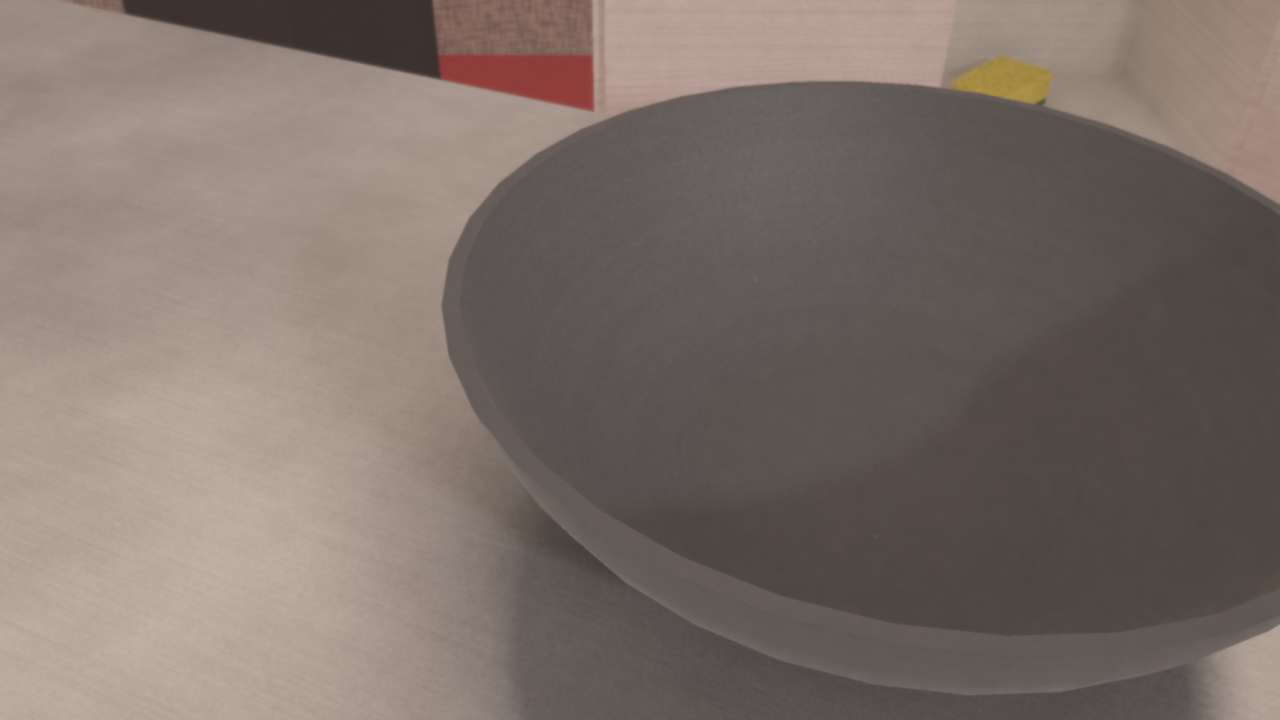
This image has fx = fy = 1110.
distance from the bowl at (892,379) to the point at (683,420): 48 millimetres
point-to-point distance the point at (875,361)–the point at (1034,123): 64 millimetres
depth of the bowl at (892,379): 239 millimetres
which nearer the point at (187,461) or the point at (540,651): the point at (540,651)
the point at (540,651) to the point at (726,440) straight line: 60 millimetres
